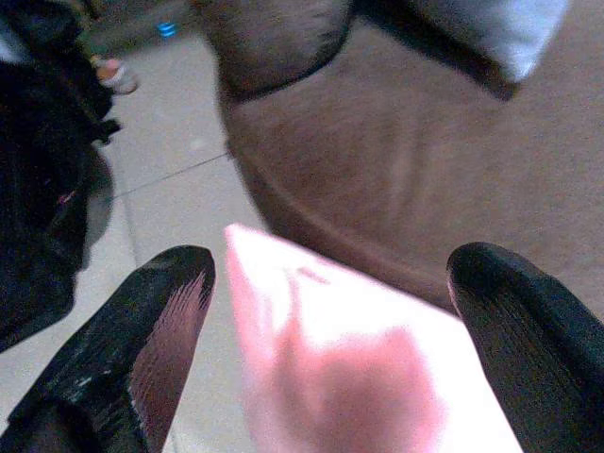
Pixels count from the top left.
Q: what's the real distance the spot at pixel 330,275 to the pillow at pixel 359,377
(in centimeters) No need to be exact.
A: about 8 cm
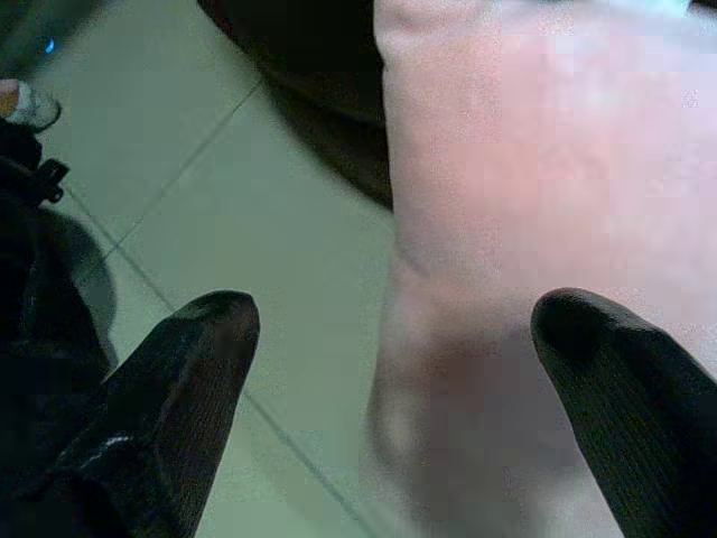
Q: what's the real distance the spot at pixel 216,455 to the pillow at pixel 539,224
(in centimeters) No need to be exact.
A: about 10 cm
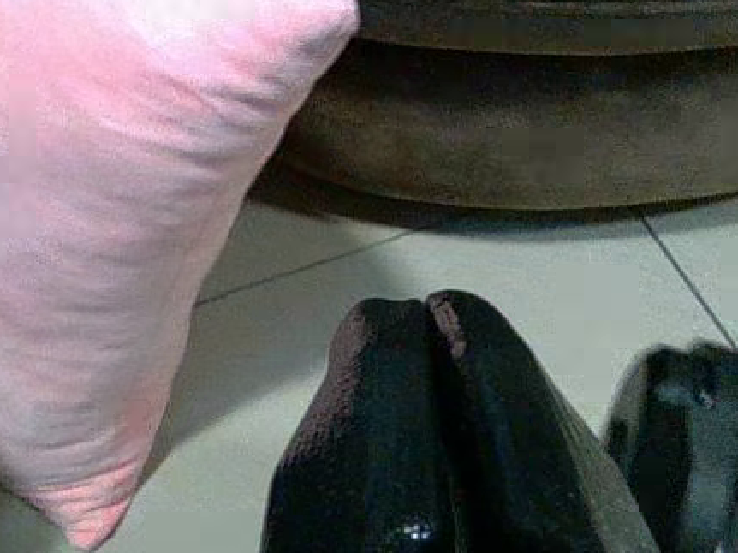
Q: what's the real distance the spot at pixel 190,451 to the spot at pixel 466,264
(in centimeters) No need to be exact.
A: about 24 cm
